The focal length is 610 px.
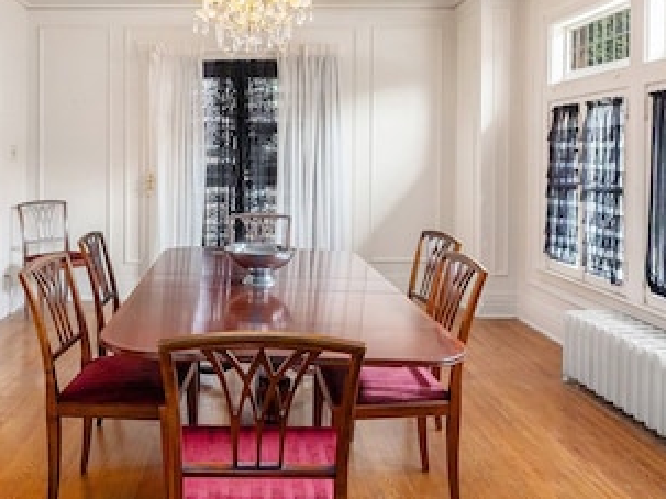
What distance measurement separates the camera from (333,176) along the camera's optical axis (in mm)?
5375

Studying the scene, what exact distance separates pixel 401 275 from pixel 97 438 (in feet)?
10.8

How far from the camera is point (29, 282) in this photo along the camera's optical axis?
2.19 metres

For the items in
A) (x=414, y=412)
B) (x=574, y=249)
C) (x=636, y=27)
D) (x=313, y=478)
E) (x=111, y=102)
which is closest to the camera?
(x=313, y=478)

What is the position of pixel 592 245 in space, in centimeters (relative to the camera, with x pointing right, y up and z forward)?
(168, 6, 419)

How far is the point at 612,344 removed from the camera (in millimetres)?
3391

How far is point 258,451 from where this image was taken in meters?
1.62

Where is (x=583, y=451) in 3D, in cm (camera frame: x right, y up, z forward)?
(112, -89, 303)

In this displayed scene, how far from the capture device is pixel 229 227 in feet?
17.6

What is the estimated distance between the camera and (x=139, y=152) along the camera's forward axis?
5330 millimetres

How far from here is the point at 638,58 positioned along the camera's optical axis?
3.58 metres

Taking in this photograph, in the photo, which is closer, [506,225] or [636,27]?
[636,27]

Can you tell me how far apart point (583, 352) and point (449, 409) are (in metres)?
1.62

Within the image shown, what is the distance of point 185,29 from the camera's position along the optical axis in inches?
203

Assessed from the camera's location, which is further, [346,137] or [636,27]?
[346,137]

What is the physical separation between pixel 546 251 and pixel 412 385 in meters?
2.75

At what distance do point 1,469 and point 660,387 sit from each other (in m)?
2.96

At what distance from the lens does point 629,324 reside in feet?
11.7

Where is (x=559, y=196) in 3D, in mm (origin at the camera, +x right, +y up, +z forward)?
(1613, 410, 4550)

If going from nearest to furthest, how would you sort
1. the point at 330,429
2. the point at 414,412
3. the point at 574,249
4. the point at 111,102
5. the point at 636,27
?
the point at 330,429, the point at 414,412, the point at 636,27, the point at 574,249, the point at 111,102

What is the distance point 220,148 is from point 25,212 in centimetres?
175

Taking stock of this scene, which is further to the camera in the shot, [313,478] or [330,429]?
[330,429]

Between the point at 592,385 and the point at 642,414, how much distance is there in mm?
400
